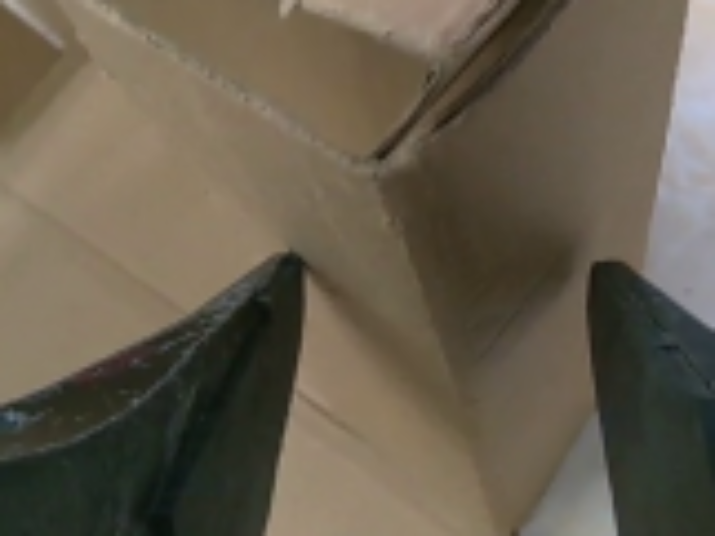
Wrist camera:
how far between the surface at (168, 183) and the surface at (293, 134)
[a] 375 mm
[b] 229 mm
[b]

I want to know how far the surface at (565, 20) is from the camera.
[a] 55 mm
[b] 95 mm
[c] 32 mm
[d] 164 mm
[b]

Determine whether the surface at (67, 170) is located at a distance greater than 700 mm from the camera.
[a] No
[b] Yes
[a]

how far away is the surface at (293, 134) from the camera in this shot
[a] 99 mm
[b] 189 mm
[a]

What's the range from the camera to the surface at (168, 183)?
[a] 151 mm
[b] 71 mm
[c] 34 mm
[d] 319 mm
[d]

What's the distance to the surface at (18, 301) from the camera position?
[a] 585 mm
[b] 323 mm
[b]

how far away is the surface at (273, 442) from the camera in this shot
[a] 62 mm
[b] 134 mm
[b]

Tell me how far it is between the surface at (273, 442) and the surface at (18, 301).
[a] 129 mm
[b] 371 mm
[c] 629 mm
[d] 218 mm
[d]

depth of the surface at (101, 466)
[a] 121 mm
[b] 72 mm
[b]

